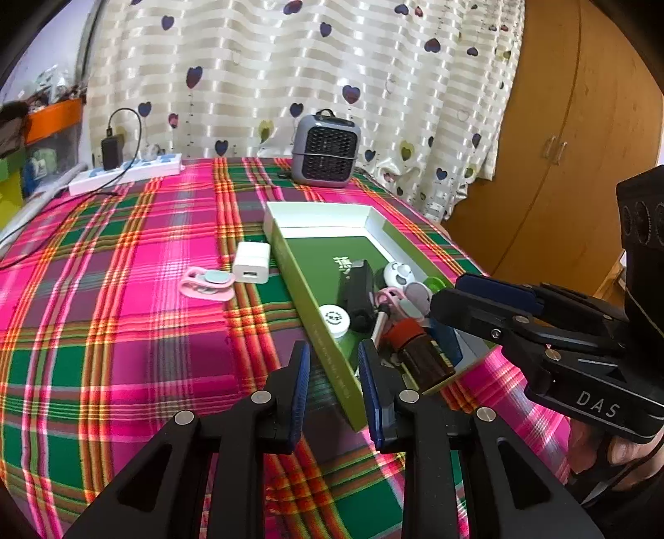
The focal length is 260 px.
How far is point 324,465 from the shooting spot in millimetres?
124

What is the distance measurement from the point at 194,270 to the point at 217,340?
6.4cm

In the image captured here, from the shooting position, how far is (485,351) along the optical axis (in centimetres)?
20.2

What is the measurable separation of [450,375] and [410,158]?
2.780 ft

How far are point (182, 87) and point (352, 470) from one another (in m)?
0.80

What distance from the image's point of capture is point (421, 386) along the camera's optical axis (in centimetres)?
15.8

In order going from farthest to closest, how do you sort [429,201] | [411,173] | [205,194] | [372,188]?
[429,201] > [411,173] > [372,188] > [205,194]

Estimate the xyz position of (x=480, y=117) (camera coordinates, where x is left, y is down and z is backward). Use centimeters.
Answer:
(-56.0, -61.9, -68.9)

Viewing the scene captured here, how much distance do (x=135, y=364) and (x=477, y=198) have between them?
1162 millimetres

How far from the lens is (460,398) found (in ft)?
0.58

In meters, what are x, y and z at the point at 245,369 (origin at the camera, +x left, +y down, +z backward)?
(0.059, 0.060, -0.162)

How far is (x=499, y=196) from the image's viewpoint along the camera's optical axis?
821 millimetres

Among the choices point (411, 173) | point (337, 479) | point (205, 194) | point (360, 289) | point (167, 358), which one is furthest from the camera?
point (411, 173)

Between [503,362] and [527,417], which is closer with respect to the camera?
[527,417]

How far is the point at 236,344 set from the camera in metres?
0.17

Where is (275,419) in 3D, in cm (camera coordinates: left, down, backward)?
(1.8, 4.3, -7.1)

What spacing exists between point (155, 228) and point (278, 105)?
529mm

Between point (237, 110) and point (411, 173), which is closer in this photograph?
point (237, 110)

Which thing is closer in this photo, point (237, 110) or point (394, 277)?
point (394, 277)

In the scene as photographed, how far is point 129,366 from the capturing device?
0.13m

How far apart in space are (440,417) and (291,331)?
0.15 m

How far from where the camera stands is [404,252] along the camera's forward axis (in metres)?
0.29

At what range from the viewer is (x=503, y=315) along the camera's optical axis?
97 millimetres
